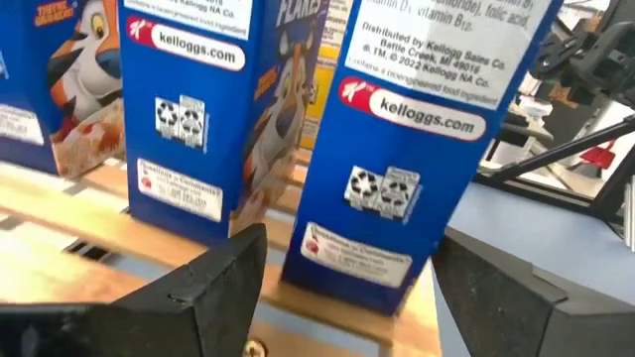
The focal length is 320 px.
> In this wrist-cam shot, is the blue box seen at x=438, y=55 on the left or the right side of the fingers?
Easy: right.
